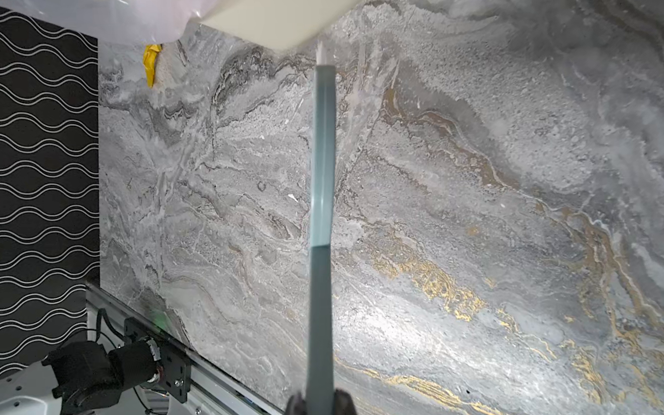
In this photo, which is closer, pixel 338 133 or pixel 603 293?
pixel 603 293

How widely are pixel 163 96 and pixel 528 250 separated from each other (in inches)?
20.42

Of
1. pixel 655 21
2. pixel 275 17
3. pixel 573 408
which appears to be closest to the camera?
pixel 655 21

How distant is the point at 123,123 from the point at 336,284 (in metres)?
0.498

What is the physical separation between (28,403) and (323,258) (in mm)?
471

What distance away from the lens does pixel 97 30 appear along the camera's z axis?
23.4cm

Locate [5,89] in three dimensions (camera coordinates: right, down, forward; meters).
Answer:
(-0.586, -0.197, 0.590)

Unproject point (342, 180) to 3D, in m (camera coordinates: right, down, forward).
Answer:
(0.009, -0.024, 0.340)

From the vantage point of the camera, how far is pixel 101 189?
66.0 cm

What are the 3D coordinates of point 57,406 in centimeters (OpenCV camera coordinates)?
(-34.1, 23.3, 39.8)

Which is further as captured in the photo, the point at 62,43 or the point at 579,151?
the point at 62,43

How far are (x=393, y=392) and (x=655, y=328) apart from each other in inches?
7.70

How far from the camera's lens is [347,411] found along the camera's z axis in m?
0.082

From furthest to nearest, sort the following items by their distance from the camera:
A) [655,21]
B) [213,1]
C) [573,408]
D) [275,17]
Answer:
1. [275,17]
2. [573,408]
3. [655,21]
4. [213,1]

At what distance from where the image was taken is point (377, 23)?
0.313m

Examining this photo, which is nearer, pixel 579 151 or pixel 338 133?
pixel 579 151

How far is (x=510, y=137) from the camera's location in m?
0.256

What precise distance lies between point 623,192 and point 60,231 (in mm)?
876

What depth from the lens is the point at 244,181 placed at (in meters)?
0.421

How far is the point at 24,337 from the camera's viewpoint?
25.27 inches

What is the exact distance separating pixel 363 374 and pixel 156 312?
398 millimetres

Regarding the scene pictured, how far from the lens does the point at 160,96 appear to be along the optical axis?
0.523 meters

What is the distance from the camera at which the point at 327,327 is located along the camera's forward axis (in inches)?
4.08
